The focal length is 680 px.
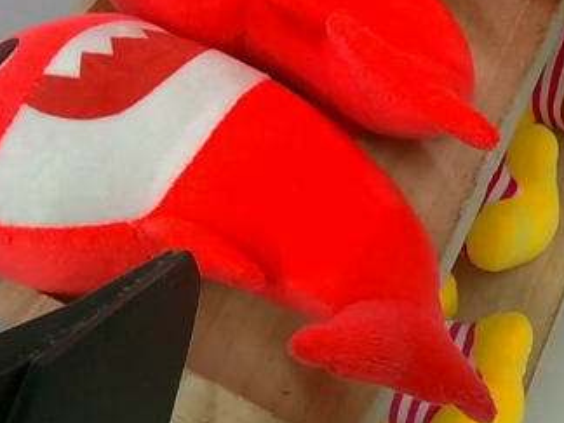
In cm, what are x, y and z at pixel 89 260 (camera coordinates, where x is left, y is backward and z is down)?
(6.1, -23.1, 1.5)

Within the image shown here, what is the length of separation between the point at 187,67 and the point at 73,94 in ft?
0.119

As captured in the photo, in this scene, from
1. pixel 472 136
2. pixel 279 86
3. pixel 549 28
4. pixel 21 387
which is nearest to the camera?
pixel 21 387

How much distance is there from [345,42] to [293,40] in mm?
44

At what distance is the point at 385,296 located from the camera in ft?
0.675

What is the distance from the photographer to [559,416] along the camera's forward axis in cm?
59.0

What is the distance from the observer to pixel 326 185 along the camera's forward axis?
0.220 metres

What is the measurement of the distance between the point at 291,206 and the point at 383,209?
30mm

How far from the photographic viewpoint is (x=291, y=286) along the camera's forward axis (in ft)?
0.696

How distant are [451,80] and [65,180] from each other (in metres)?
0.132

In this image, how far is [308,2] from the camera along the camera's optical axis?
0.754 ft

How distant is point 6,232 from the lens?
0.228 m

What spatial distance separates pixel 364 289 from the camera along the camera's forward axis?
0.207m

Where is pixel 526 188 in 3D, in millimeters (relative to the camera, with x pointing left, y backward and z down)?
(-153, -410, -14)

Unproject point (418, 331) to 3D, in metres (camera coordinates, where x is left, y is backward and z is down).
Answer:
(-0.037, -0.182, 0.032)

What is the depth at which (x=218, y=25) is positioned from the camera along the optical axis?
10.19 inches

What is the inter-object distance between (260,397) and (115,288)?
136mm

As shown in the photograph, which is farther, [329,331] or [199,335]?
[199,335]

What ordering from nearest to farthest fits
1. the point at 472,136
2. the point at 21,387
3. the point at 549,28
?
1. the point at 21,387
2. the point at 472,136
3. the point at 549,28

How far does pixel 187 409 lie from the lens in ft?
0.663

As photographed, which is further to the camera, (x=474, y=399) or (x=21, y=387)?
(x=474, y=399)

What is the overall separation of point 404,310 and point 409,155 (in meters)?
0.101

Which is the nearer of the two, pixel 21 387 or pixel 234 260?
pixel 21 387
